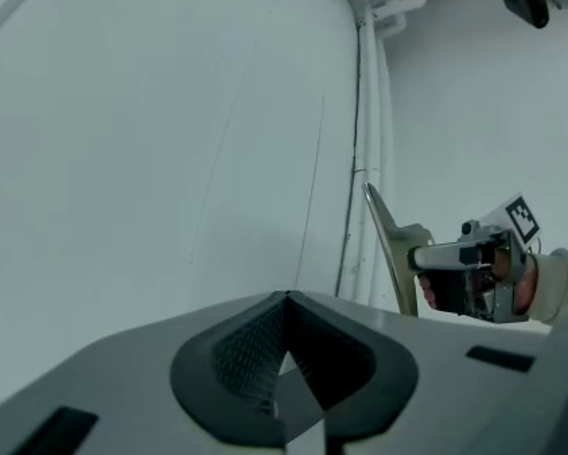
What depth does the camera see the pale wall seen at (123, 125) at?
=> 227 millimetres.
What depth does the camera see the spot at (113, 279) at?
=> 246 millimetres.
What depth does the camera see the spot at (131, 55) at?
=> 204 millimetres.
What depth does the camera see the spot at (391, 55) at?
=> 979 millimetres.
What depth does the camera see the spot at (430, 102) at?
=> 828 millimetres.
